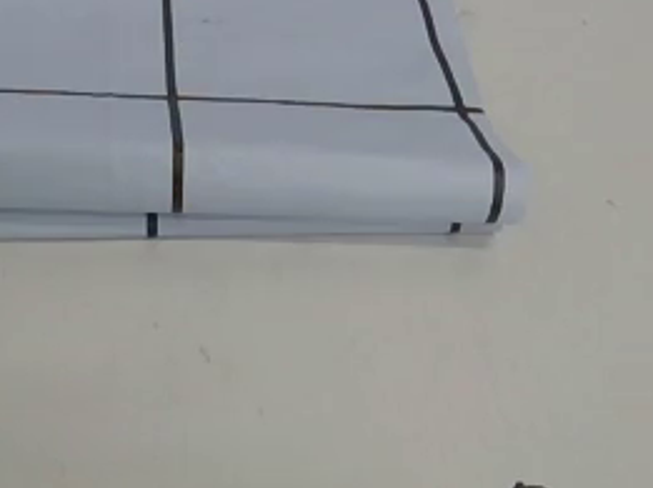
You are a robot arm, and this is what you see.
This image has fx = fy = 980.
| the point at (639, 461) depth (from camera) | 0.243 metres |
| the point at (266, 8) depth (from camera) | 0.325 metres |
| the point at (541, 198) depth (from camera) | 0.295 metres |
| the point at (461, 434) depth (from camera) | 0.240 metres |
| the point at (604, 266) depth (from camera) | 0.281 metres |
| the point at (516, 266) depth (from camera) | 0.277 metres |
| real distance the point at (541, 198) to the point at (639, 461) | 0.085 metres |
